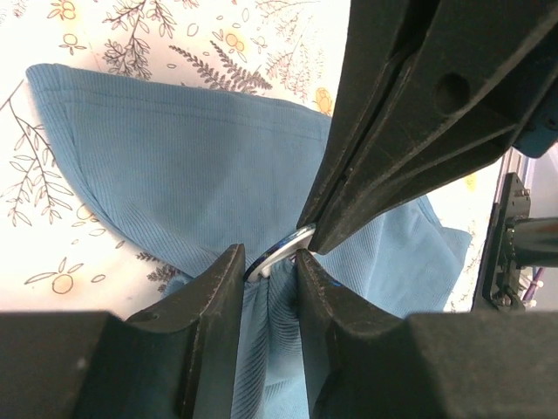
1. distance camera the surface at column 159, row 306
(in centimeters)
8.2cm.
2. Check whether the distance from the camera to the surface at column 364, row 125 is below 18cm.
Yes.
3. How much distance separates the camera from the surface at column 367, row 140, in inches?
4.0in.
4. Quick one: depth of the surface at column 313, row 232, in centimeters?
13.1cm.
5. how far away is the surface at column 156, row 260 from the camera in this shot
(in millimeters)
177mm.
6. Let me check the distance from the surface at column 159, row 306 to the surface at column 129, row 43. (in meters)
0.157m.
